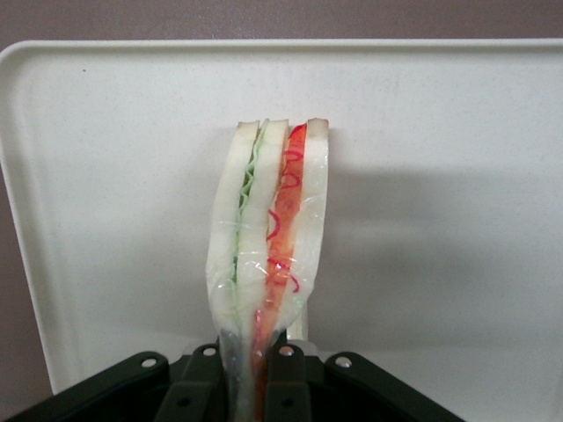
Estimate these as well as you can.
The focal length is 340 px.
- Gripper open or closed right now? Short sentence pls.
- It's partly closed, with the jaws gripping the lower end of a wrapped item.
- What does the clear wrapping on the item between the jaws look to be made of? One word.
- Plastic
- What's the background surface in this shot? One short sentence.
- A white tray with a raised rim, sitting on a brownish-grey surface.
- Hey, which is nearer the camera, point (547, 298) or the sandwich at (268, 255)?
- The sandwich at (268, 255)
